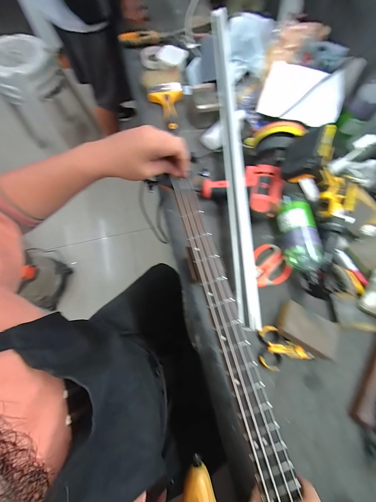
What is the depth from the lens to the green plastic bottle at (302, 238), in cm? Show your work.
Opposite edges: (291, 194), (307, 272)
Physical span parallel to the image plane ≈ 17.8 cm
Apparent span = sqrt((307 - 291)^2 + (272 - 194)^2) = 80 px
Focal length ≈ 200 px
Depth = focal length * physical span / apparent span = 200 * 17.8 / 80 = 44.5 cm
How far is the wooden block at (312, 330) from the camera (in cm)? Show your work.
Opposite edges: (279, 314), (338, 346)
Physical span parallel to the image plane ≈ 13.3 cm
Apparent span = sqrt((338 - 279)^2 + (346 - 314)^2) = 67 px
Depth = focal length * physical span / apparent span = 200 * 13.3 / 67 = 39.7 cm
